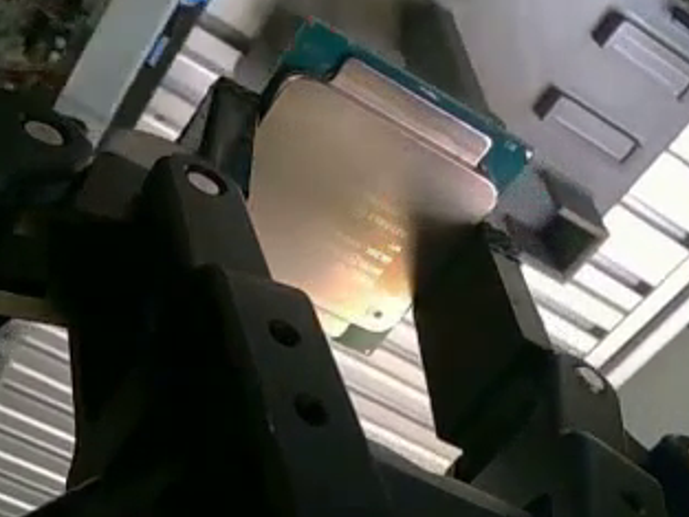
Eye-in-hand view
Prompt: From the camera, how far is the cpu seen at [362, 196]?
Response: about 14.4 centimeters

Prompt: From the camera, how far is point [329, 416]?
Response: about 7.9 centimeters

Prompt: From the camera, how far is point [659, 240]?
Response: about 51.1 centimeters

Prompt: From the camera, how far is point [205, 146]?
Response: about 12.8 centimeters

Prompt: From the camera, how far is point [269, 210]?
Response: about 14.5 centimeters

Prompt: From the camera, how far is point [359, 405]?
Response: about 57.6 centimeters

